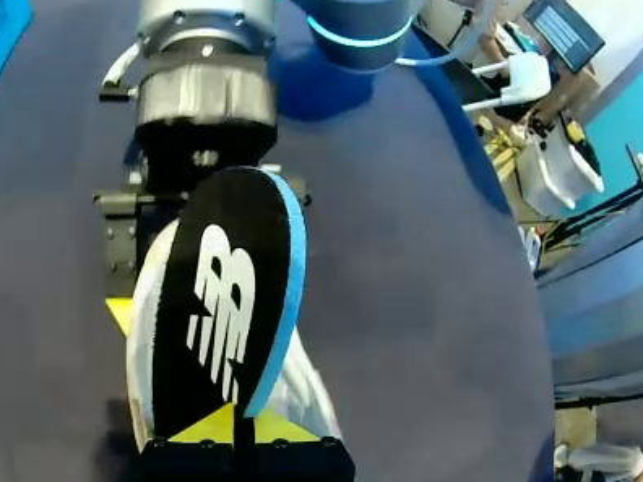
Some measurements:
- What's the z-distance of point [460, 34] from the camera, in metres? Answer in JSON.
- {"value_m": 1.420}
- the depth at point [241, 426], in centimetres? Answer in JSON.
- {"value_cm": 9.1}
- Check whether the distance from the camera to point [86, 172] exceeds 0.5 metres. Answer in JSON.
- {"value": false}
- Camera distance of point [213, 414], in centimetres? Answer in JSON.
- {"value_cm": 9.0}
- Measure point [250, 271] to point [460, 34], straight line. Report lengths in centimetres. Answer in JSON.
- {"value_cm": 185.6}
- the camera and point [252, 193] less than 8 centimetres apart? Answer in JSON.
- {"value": false}
